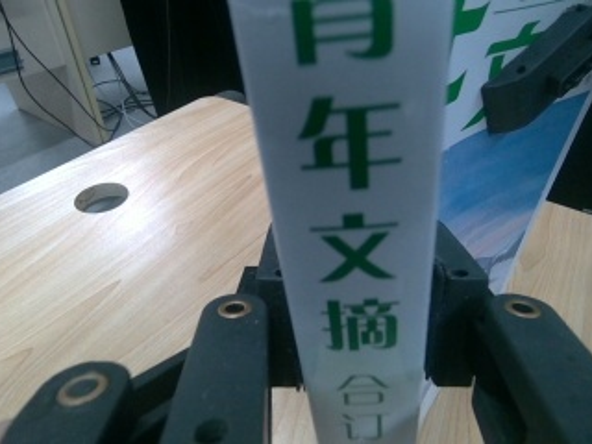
How far is the spot at pixel (202, 172) from the spot at pixel (165, 282)? Give it in inches. Roughly is fine. Digits only. -> 6
From this vantage point, how far off is the spot at pixel (454, 271)? Give it in inches. Roughly is fine. Digits only. -> 3
If I'm looking through this camera, how far away is the spot at pixel (36, 241)? Give it in inches. Roughly is fine. Digits only. -> 14
